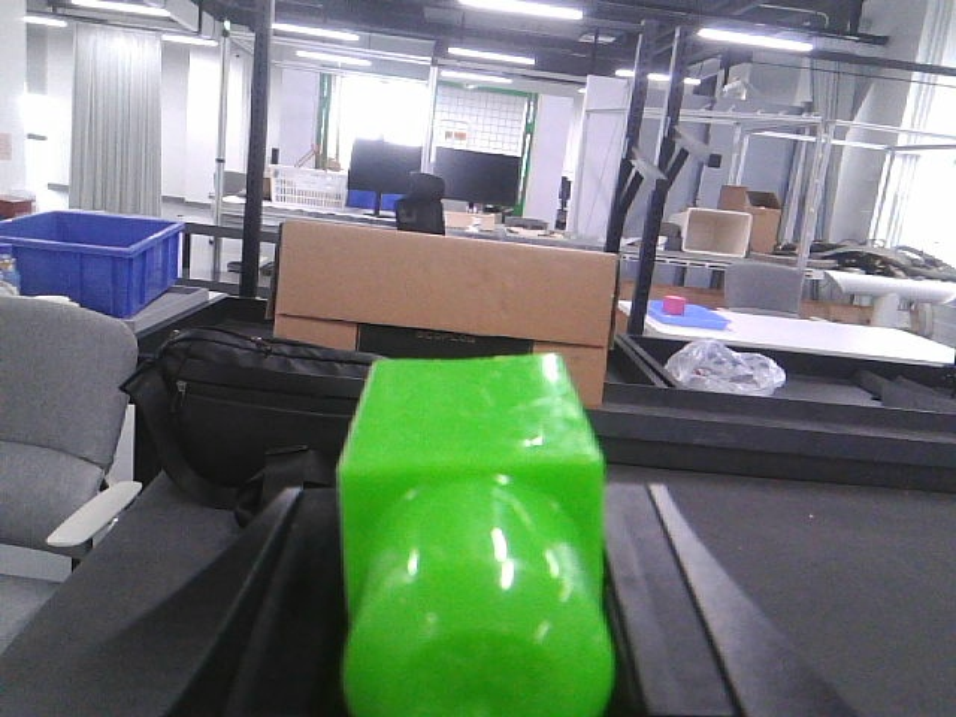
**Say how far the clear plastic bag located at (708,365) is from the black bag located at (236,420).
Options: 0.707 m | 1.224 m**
1.224 m

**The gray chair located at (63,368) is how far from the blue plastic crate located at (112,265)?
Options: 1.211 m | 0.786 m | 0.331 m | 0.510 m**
0.331 m

